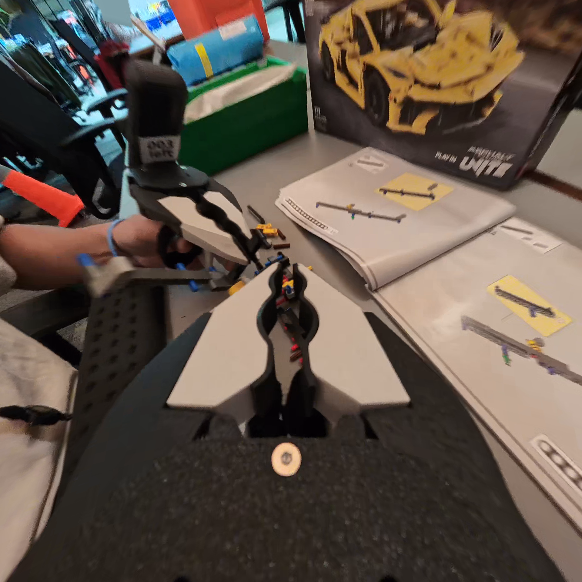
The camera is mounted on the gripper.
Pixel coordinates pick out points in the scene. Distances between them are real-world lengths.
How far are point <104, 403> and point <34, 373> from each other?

About 12.8 centimetres.

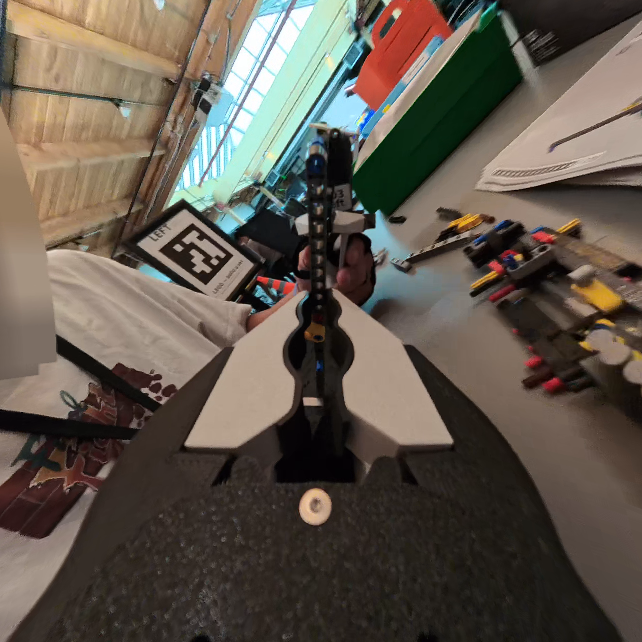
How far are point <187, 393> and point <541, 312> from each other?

About 18.2 centimetres.

